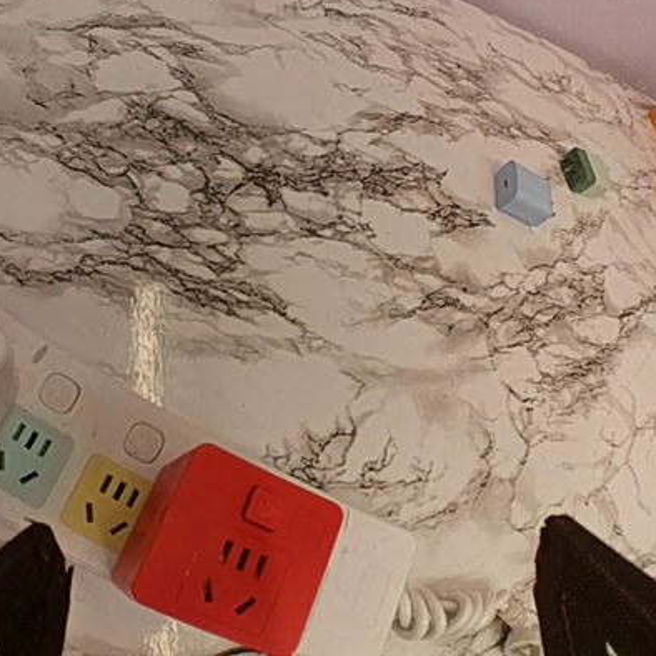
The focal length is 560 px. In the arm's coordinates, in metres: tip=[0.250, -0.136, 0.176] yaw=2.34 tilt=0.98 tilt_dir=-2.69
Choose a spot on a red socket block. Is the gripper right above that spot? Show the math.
Red socket block: at (227, 551)
Where the gripper would land: (190, 549)
Gap right in the picture ≈ 0.012 m
Gap up in the picture ≈ -0.001 m
Picture right, in the arm's axes = (cos(yaw), sin(yaw)) = (cos(2.34), sin(2.34)) = (-0.696, 0.718)
Picture up, in the arm's axes = (-sin(yaw), cos(yaw)) = (-0.718, -0.696)
Move = gap right × picture right + gap up × picture up = 0.012 × (-0.696, 0.718) + (-0.001) × (-0.718, -0.696) = (-0.008, 0.009) m
Goal = tip + move = (0.250, -0.136) + (-0.008, 0.009) = (0.242, -0.127) m
Length of the move = √((-0.008)² + 0.009²) = 0.012 m
Lined up (within 0.02 m)? 0.012 < 0.02, so yes
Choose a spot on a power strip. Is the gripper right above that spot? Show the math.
Power strip: at (15, 423)
Where the gripper would land: (190, 549)
Gap right in the picture ≈ -0.063 m
Gap up in the picture ≈ 0.043 m
Picture right, in the arm's axes = (cos(yaw), sin(yaw)) = (cos(2.34), sin(2.34)) = (-0.696, 0.718)
Picture up, in the arm's axes = (-sin(yaw), cos(yaw)) = (-0.718, -0.696)
Move = gap right × picture right + gap up × picture up = -0.063 × (-0.696, 0.718) + 0.043 × (-0.718, -0.696) = (0.013, -0.075) m
Goal = tip + move = (0.250, -0.136) + (0.013, -0.075) = (0.263, -0.211) m
Length of the move = √(0.013² + (-0.075)²) = 0.076 m
Lined up (within 0.02 m)? 0.076 ≥ 0.02, so no
